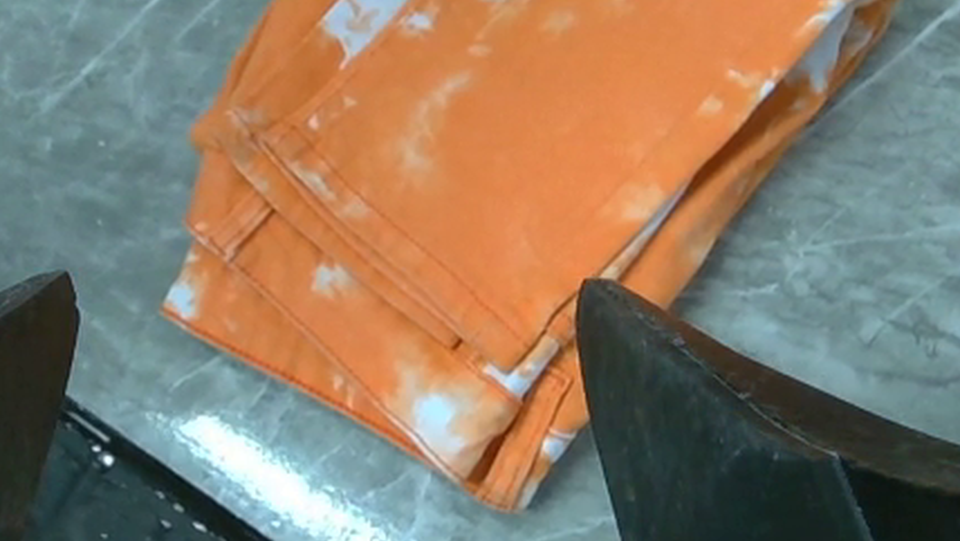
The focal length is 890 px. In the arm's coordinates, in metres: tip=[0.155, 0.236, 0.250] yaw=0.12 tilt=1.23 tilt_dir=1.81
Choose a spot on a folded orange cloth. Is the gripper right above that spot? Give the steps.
Folded orange cloth: pixel (559, 39)
Where the gripper would land: (515, 409)
Error right in the picture ≈ 0.027 m
Error up in the picture ≈ 0.154 m
Picture right, in the arm's axes = (cos(yaw), sin(yaw)) = (cos(0.12), sin(0.12)) = (0.993, 0.120)
Picture up, in the arm's axes = (-sin(yaw), cos(yaw)) = (-0.120, 0.993)
Move = error right · picture right + error up · picture up = 0.027 · (0.993, 0.120) + 0.154 · (-0.120, 0.993) = (0.008, 0.156) m
Goal = tip + move = (0.155, 0.236) + (0.008, 0.156) = (0.163, 0.392) m
Length of the move = √(0.008² + 0.156²) = 0.156 m
Lined up (within 0.02 m)? 0.156 ≥ 0.02, so no
